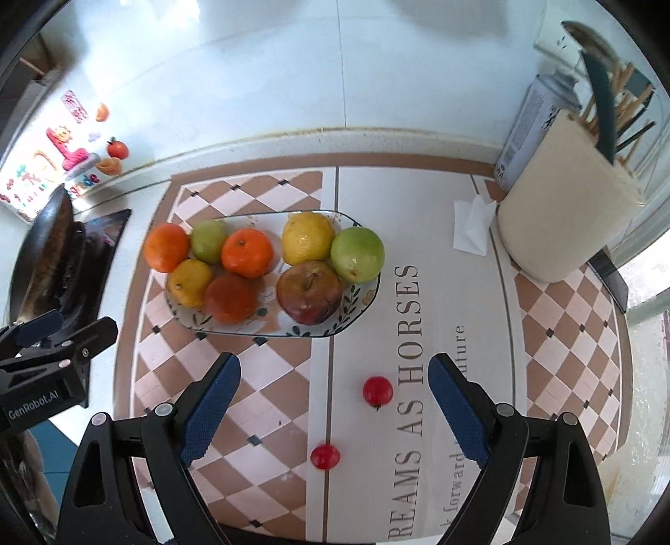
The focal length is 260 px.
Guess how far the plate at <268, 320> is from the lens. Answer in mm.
285 mm
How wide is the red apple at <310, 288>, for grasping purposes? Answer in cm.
6.1 cm
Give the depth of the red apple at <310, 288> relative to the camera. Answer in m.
0.243 m
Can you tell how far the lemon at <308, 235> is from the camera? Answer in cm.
26.5 cm
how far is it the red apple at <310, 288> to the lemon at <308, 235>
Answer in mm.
60 mm
